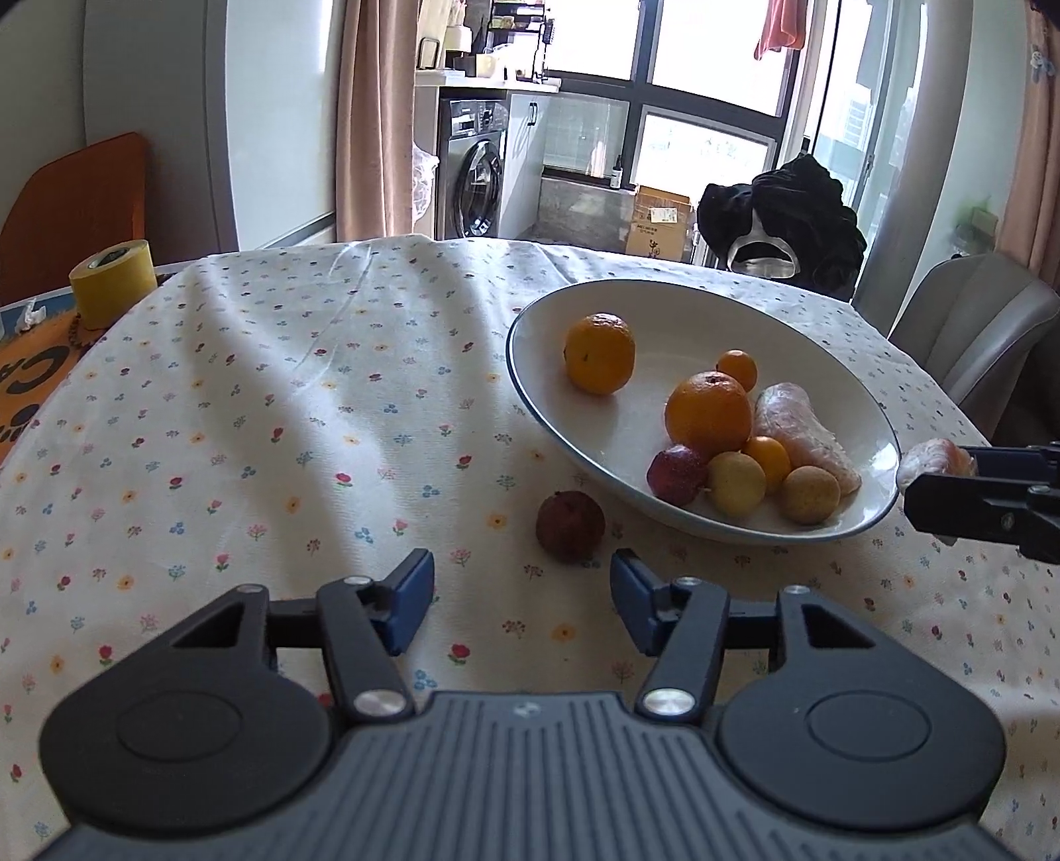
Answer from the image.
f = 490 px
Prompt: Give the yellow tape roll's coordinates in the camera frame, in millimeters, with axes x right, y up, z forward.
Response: -328, 127, 276

